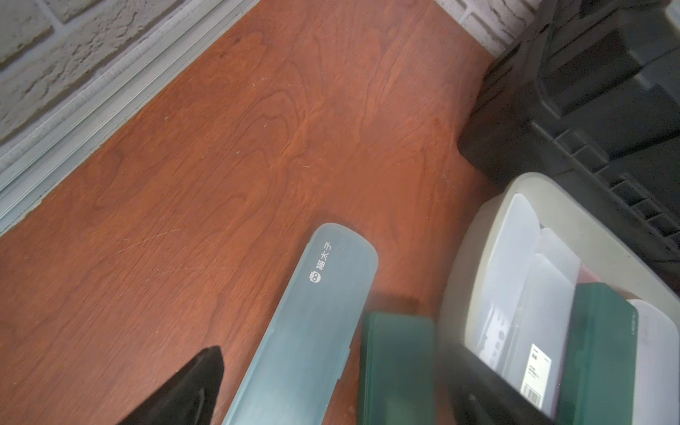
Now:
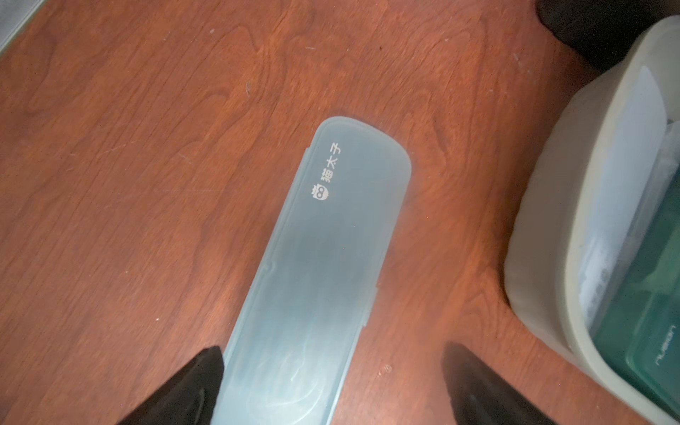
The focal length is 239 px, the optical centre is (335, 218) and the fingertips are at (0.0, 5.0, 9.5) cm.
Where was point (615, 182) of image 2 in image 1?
[505, 269]
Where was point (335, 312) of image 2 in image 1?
[318, 367]
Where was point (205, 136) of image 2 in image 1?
[226, 227]
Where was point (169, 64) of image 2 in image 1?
[205, 174]
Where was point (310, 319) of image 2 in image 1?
[299, 373]
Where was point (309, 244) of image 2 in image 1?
[303, 315]
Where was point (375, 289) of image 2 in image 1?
[348, 349]
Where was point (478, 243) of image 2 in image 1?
[420, 308]
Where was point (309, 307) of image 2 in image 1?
[299, 363]
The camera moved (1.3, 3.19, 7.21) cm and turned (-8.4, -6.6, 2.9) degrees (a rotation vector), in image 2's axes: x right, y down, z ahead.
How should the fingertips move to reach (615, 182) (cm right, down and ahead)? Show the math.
Match in image 1: (505, 269)
Lens distortion: small
With the camera's turn undone = (505, 269) rotated by (8.4, 6.6, -2.9) degrees = (548, 226)
Parallax in x = 548 − 615 = -67 px
Pixels from centre = 548 − 335 = 213 px
Depth = (focal length × move right − pixels from centre × move ahead) / parallax = (239 × 1.3 − 213 × 7.21) / (-67) = (310.7 − 1535.73) / (-67) = -1225.03 / (-67) = 18.3 cm
Right of the camera ≈ 21.6 cm
Down from the camera ≈ -2.6 cm
From the fingertips = (right, down, depth) − fingertips = (21.6, -2.6, 18.3) − (0.0, 5.0, 9.5) = (21.6, -7.6, 8.8) cm
If I closed now, would that point be between the fingertips? no
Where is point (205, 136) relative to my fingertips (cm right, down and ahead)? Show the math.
Match in image 1: (226, 227)
Lens distortion: small, but non-square pixels can throw off triangulation
Depth ≈ 16.5 cm
Right of the camera ≈ -9.0 cm
Down from the camera ≈ -5.3 cm
From the fingertips = (right, down, depth) − fingertips = (-9.0, -5.3, 16.5) − (0.0, 5.0, 9.5) = (-9.0, -10.3, 7.0) cm
If I closed now, would that point be between the fingertips? no
